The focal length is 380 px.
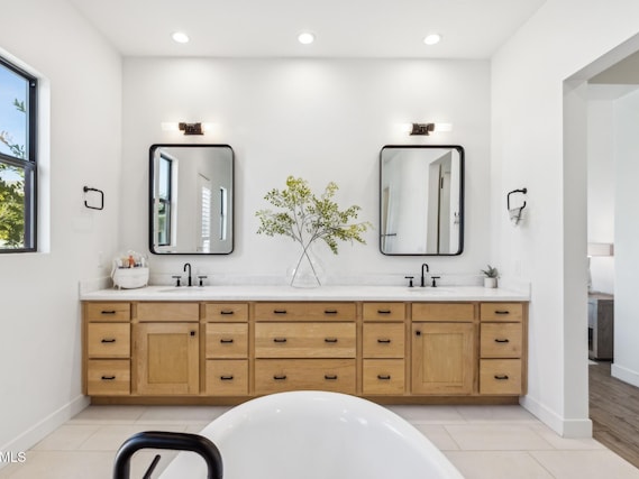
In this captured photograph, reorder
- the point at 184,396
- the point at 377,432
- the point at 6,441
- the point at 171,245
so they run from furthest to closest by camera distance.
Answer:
the point at 171,245, the point at 184,396, the point at 6,441, the point at 377,432

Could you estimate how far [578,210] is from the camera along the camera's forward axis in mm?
2576

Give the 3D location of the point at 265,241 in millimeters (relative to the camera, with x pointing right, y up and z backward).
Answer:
(-503, -21, -3461)

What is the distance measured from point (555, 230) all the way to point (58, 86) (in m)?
3.57

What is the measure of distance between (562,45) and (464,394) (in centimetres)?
257

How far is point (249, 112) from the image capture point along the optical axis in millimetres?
3468

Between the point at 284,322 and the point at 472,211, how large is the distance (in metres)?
2.04

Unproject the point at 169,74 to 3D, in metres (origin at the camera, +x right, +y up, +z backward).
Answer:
(-1.39, 1.52, -3.42)

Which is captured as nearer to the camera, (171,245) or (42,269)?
(42,269)

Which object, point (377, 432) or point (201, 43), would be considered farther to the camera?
point (201, 43)

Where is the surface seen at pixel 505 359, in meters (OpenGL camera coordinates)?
(1.43, -0.93, -2.96)

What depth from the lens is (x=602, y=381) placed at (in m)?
3.56

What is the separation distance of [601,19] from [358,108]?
1.80m

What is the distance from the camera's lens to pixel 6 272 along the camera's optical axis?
2066 millimetres

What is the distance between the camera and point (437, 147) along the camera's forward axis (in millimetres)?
3535

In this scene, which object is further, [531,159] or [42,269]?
[531,159]

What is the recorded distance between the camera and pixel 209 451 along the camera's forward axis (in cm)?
102

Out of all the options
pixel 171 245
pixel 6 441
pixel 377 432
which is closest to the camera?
pixel 377 432

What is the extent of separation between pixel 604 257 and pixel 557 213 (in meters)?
3.15

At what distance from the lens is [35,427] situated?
7.55 feet

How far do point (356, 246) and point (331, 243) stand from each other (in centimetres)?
34

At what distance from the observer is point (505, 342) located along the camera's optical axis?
2967mm

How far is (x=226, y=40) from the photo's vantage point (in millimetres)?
3180
